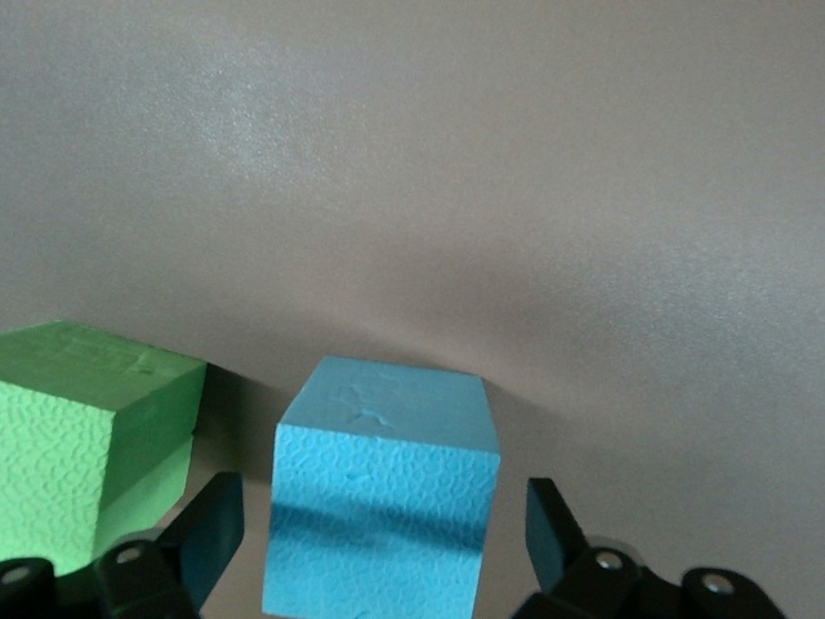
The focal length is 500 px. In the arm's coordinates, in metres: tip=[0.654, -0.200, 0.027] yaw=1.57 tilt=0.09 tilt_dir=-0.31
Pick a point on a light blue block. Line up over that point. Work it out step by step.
Light blue block: pixel (382, 503)
Where the gripper would land: (385, 503)
Offset right in the picture ≈ 0.002 m
Offset up in the picture ≈ 0.018 m
Picture right, in the arm's axes = (cos(yaw), sin(yaw)) = (cos(1.57), sin(1.57)) = (0.001, 1.000)
Picture up, in the arm's axes = (-sin(yaw), cos(yaw)) = (-1.000, 0.001)
Move = offset right × picture right + offset up × picture up = 0.002 × (0.001, 1.000) + 0.018 × (-1.000, 0.001) = (-0.018, 0.002) m
Target = tip + move = (0.654, -0.200) + (-0.018, 0.002) = (0.636, -0.198) m
Length of the move = √((-0.018)² + 0.002²) = 0.018 m
Lined up before the move (within 0.02 m)? 0.018 < 0.02, so yes
